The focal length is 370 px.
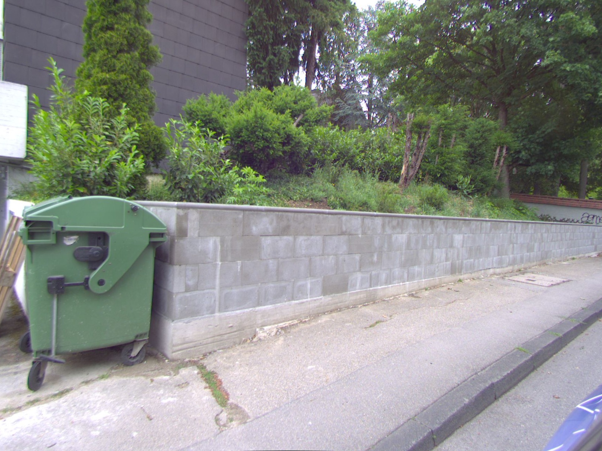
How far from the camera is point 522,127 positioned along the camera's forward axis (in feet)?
56.5

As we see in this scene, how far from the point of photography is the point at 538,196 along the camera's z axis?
21.5 meters

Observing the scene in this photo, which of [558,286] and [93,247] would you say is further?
[558,286]

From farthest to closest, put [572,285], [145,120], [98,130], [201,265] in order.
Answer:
1. [572,285]
2. [145,120]
3. [98,130]
4. [201,265]

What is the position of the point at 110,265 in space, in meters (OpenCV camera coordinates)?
(-1.51, 0.30, 2.91)

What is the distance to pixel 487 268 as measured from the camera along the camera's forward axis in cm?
820

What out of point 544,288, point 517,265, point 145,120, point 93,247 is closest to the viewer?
point 93,247

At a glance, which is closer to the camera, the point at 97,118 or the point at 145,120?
the point at 97,118

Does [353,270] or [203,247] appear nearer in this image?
[203,247]

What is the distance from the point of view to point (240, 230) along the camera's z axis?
386cm

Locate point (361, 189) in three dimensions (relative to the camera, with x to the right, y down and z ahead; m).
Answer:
(1.43, -0.82, 8.83)

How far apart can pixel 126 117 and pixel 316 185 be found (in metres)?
3.82

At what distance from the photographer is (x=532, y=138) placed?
17367 millimetres

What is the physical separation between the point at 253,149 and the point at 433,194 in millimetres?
5180

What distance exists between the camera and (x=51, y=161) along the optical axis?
13.1 feet

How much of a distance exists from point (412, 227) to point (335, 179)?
103 inches

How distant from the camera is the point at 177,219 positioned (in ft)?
11.1

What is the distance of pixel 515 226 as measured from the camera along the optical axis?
30.0ft

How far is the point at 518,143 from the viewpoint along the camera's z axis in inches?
586

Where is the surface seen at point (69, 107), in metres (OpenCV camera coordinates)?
(-2.74, -1.34, 4.32)

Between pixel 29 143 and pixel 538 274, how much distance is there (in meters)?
9.87

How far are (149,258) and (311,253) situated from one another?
6.54ft

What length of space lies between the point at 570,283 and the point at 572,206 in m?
15.9
